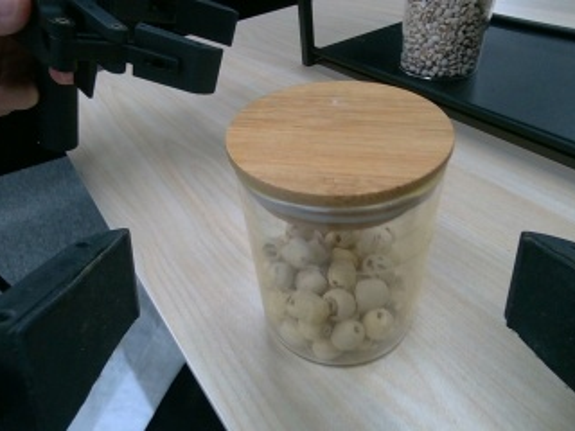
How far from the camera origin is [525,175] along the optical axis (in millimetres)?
239

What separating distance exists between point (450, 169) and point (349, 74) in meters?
0.166

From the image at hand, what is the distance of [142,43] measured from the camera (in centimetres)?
19.4

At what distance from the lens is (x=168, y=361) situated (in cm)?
16.9

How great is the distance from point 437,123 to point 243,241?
123 mm

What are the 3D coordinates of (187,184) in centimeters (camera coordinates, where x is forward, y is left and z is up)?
(25.9, 6.6, 2.1)

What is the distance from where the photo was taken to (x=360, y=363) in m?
0.155

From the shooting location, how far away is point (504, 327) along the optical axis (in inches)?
6.44

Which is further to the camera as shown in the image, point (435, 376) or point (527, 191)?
point (527, 191)

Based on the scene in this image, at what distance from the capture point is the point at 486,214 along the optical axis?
21.6 cm

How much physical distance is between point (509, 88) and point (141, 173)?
293mm

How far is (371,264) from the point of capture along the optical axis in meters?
0.125

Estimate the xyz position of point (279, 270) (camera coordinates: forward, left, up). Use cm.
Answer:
(13.6, 0.3, -1.9)

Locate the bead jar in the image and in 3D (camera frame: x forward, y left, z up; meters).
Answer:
(338,223), at (0.112, -0.015, -0.002)

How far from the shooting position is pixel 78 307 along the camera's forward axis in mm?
68

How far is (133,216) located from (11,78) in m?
0.114

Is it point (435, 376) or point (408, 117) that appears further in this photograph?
point (435, 376)

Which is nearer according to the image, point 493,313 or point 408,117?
point 408,117
